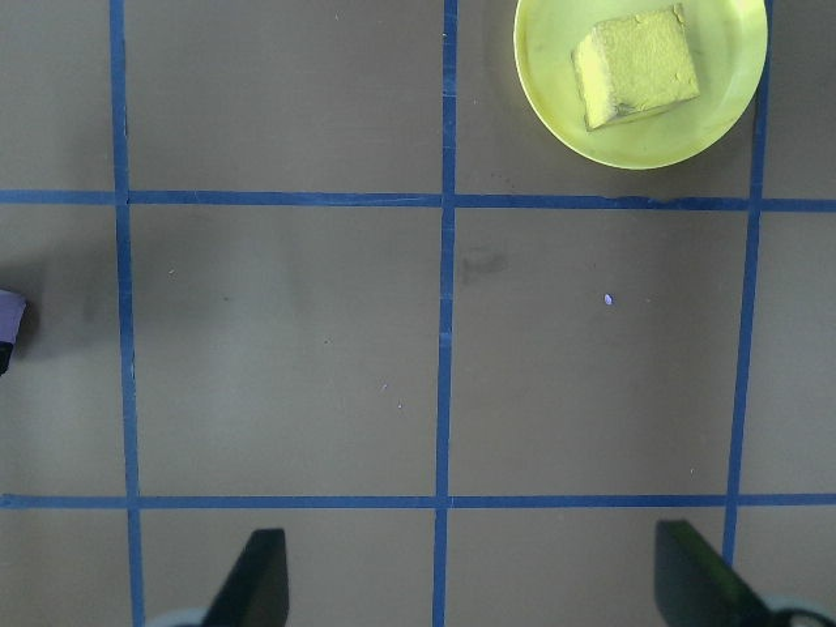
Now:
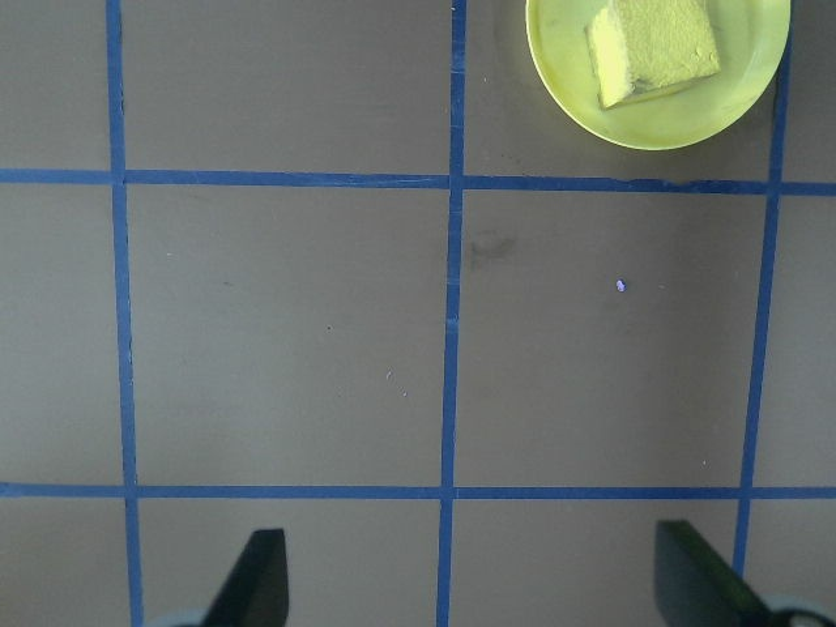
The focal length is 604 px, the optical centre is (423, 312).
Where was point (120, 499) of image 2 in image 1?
[123, 510]
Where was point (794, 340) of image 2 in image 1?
[777, 351]
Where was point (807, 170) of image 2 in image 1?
[787, 187]
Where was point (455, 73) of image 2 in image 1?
[446, 96]
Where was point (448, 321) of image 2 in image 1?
[442, 335]
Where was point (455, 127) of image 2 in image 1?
[447, 148]
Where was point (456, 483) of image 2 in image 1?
[450, 493]
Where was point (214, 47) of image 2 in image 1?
[215, 73]
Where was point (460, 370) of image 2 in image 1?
[453, 382]
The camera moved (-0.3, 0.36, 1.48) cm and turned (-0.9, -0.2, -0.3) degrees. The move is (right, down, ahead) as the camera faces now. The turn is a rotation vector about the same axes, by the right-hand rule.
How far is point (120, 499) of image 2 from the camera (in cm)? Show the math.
In image 1: (123, 510)
Lens distortion: small
With the camera's turn undone = (123, 510) rotated by (0.9, 0.2, 0.3) degrees = (126, 498)
Parallax in x = 126 - 120 = 6 px, too small to triangulate
Depth by eye: about 47.2 cm
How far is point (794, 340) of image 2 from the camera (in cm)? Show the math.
In image 1: (777, 351)
Lens distortion: small
With the camera's turn undone = (777, 351) rotated by (0.9, 0.2, 0.3) degrees = (779, 343)
Parallax in x = 779 - 794 = -15 px
Pixels from centre = 779 - 423 = 356 px
Depth = (focal length * move right - pixels from centre * move ahead) / parallax = (604 * (-0.3) - 356 * 1.48) / (-15) = (-181.2 - 526.88) / (-15) = -708.08 / (-15) = 47.2 cm
